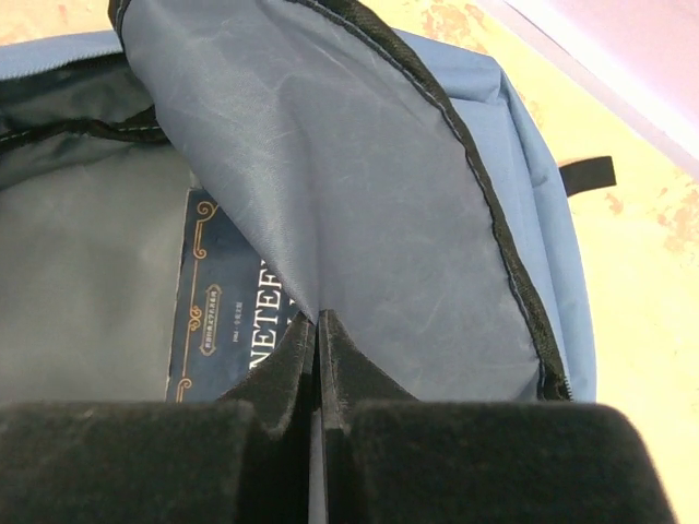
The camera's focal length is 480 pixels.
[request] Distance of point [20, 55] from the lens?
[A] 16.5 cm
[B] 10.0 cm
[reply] [A]
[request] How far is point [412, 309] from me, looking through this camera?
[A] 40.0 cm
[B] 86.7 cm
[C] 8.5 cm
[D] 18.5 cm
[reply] [D]
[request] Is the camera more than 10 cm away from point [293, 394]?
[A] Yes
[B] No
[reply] [B]
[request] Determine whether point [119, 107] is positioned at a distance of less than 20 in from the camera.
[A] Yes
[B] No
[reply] [A]
